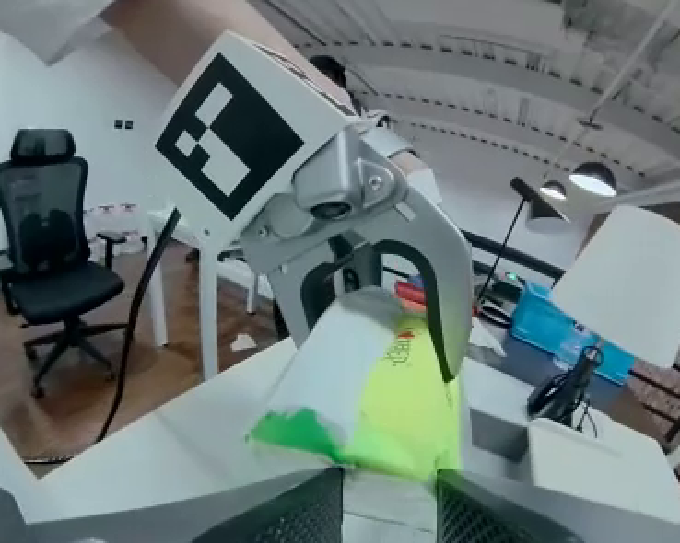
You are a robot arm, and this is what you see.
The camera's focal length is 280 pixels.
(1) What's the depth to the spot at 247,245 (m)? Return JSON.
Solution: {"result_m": 0.15}
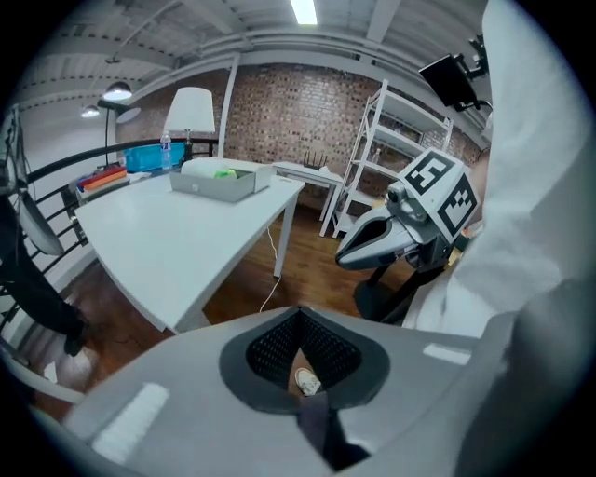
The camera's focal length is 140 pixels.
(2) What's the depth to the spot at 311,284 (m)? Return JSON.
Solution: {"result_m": 1.14}
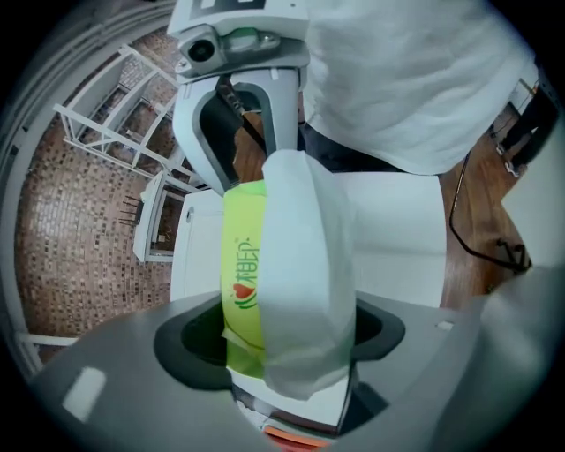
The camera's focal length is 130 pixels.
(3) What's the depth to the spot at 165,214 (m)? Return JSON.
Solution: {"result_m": 1.52}
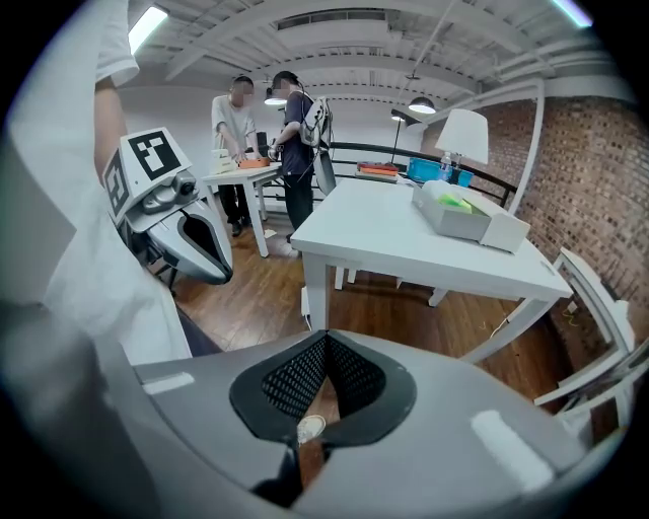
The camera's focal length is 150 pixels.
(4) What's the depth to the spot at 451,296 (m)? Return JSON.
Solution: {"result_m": 1.06}
